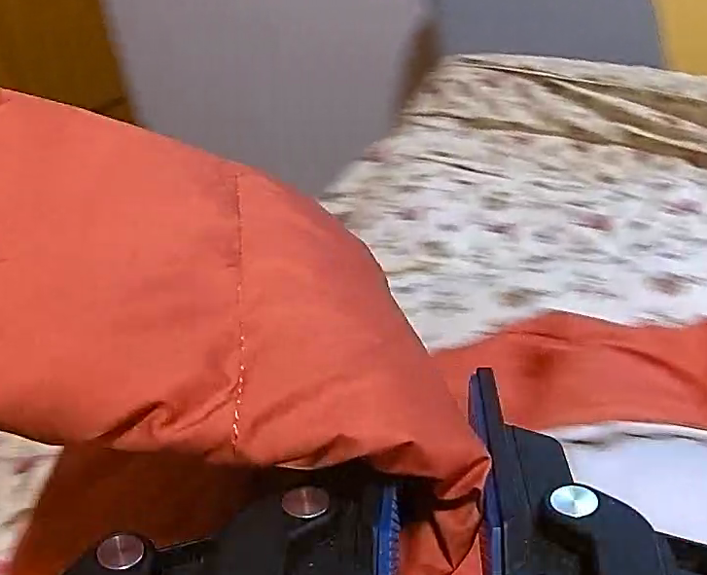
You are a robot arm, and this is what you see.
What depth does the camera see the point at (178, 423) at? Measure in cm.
Its depth is about 8.0 cm.
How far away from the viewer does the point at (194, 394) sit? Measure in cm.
8.2 cm.
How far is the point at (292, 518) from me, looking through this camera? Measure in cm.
7.7 cm.
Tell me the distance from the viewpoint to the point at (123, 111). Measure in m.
The camera is 1.551 m from the point at (123, 111).
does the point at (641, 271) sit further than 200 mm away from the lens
yes
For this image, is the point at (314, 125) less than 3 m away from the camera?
yes
